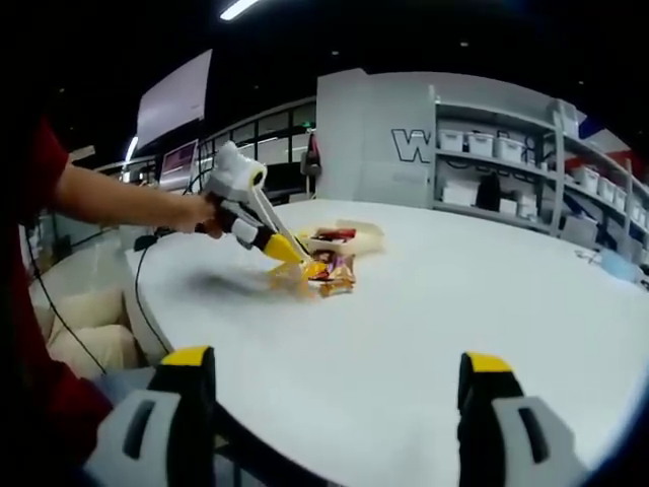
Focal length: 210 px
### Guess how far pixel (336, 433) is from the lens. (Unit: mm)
105 millimetres or so.

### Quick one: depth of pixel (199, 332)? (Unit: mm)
193 millimetres, roughly.

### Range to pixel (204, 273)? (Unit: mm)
334 millimetres, roughly.

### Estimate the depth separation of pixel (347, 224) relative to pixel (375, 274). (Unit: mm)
Approximately 212 millimetres.

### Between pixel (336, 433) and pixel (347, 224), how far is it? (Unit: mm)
Close to 490 millimetres.

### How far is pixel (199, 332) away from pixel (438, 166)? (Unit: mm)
It comes to 2606 millimetres.

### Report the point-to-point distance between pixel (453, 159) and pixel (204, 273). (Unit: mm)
About 2393 millimetres apart.

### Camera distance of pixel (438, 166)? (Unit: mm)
2108 millimetres from the camera.

